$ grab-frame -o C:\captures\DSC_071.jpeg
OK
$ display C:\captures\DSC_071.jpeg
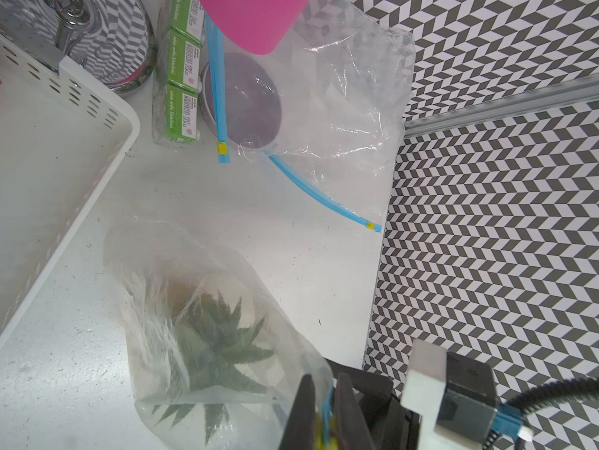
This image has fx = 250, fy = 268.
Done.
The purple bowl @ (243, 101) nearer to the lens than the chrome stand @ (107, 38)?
No
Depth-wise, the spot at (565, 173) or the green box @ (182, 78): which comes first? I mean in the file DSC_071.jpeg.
The green box @ (182, 78)
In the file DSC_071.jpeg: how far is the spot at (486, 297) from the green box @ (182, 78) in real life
70.1cm
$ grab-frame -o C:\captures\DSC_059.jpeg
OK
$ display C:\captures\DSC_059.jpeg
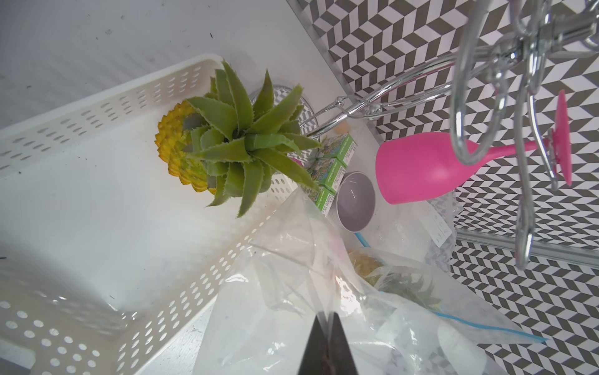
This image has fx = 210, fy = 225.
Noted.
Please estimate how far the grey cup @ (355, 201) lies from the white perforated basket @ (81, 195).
42.2cm
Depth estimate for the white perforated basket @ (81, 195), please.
23.6cm
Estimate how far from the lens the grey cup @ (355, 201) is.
45.9cm
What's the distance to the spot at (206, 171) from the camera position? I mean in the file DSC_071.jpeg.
38.8cm
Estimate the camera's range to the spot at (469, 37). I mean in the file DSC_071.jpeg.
44.8cm
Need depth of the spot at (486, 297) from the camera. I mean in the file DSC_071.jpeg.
56.3cm
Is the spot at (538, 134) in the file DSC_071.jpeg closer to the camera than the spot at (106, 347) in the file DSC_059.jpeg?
No
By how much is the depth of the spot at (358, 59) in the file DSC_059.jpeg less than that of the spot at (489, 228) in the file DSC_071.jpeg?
16.1cm
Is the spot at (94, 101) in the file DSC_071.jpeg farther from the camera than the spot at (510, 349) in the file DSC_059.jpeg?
No
